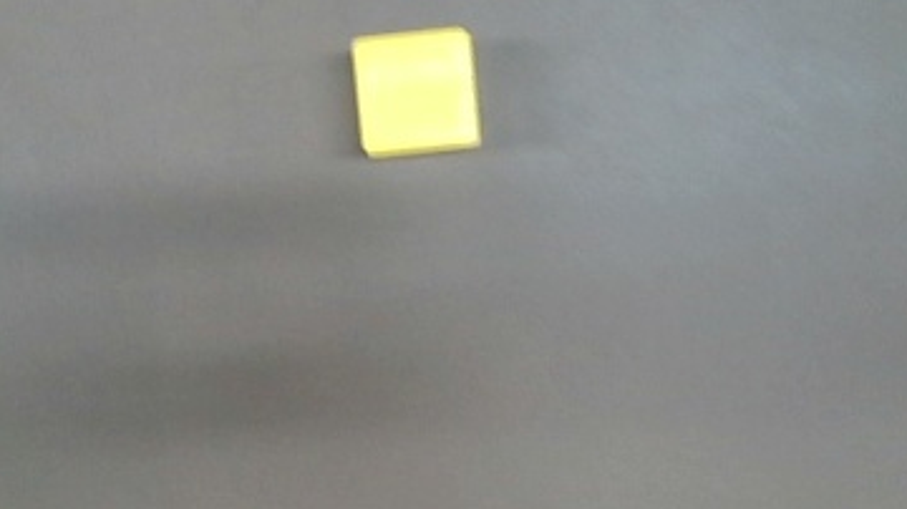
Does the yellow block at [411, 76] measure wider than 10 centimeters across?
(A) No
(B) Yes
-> (A) No
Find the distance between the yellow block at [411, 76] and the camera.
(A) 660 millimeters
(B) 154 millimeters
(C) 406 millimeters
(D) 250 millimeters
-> (C) 406 millimeters
